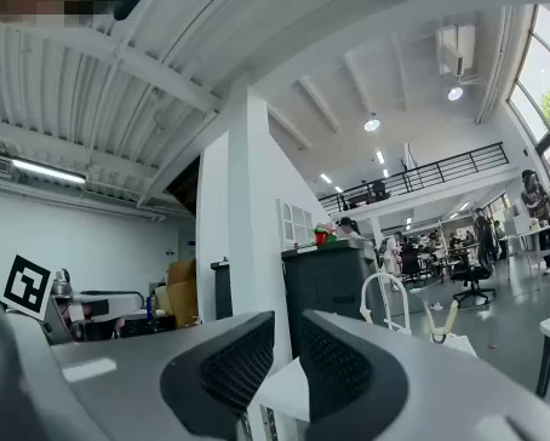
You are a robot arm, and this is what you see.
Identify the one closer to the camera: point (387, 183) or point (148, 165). point (148, 165)
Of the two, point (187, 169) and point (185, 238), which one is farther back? point (185, 238)
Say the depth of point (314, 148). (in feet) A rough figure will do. 22
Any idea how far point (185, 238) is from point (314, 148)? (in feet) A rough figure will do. 18
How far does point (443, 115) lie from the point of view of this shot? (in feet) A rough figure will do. 13
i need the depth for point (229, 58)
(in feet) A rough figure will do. 4
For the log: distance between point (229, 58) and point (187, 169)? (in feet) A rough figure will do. 5
